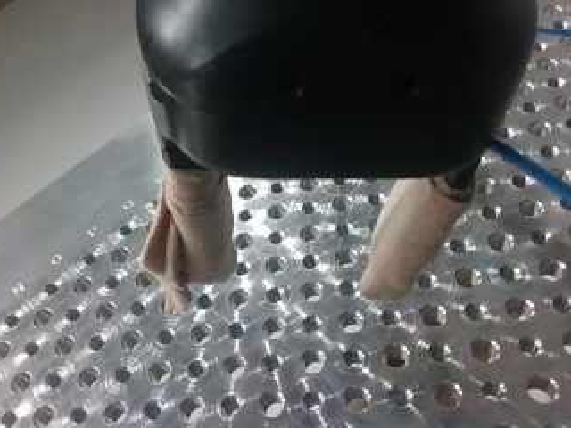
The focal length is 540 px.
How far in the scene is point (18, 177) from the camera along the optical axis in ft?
4.738

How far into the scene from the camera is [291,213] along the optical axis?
9.25 inches

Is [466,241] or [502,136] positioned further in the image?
[502,136]

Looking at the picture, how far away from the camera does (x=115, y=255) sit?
0.241 meters

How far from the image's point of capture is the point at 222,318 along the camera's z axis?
0.208 metres

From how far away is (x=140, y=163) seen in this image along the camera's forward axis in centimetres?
27.7

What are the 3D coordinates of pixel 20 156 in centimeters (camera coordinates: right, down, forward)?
(-73.5, -16.1, 150.2)

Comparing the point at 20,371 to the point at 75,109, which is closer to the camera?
the point at 20,371

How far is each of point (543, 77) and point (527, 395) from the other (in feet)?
0.508

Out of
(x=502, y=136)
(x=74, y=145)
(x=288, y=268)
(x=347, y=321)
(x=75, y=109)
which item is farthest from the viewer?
(x=75, y=109)

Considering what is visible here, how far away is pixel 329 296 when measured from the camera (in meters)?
0.204

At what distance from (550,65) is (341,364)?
0.181 metres

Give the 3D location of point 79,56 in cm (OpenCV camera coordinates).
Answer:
(-67.8, -51.9, 179.4)

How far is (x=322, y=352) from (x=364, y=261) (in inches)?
1.61

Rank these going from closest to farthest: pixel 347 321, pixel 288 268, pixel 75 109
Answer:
pixel 347 321 → pixel 288 268 → pixel 75 109

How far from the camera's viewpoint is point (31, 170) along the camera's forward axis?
1452mm

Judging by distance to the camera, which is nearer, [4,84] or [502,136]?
[502,136]

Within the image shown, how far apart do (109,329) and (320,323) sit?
85 millimetres

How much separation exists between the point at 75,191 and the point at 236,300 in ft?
0.377

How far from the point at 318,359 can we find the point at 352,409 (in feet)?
0.069

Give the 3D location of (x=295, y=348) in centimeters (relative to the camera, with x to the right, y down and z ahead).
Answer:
(0.4, 4.8, 19.3)

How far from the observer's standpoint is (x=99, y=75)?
1.692 meters

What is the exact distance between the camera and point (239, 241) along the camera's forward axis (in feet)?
0.764
